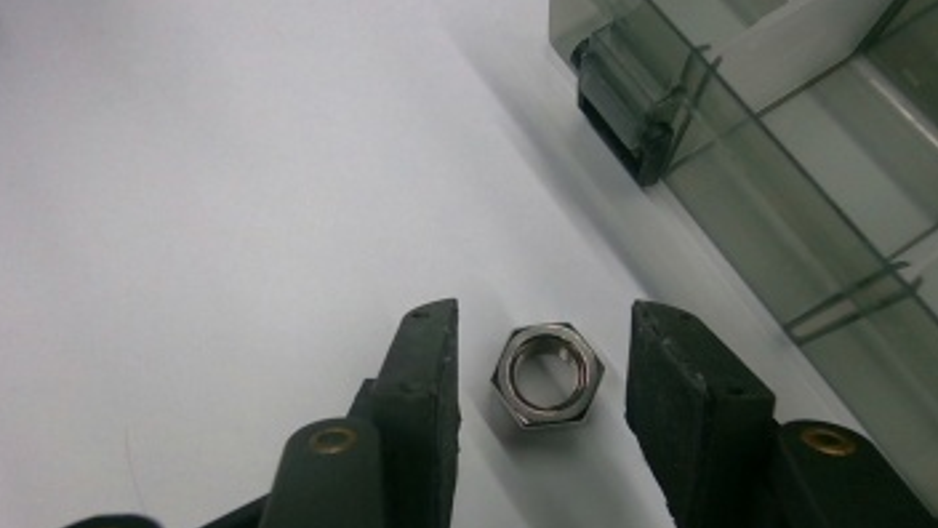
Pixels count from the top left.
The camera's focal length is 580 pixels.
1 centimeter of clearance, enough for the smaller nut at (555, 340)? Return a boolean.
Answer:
False
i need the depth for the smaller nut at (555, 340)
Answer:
12.1 centimeters
